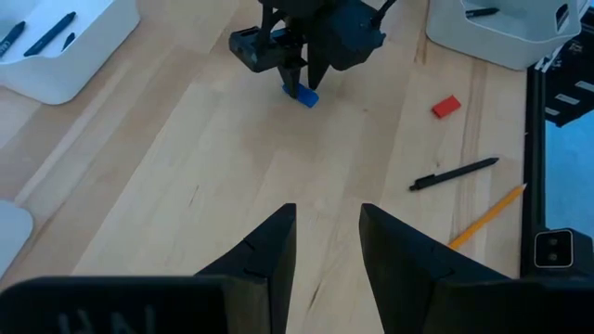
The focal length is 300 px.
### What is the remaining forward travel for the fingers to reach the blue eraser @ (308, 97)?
31.9 cm

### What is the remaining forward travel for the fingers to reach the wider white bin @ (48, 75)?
24.0 cm

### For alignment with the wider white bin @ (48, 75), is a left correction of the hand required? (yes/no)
Yes

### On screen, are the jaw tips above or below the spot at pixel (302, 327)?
Above

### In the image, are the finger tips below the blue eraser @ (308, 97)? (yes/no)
Yes

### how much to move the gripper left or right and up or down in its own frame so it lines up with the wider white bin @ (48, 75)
28.3 cm to the left, then 4.1 cm up

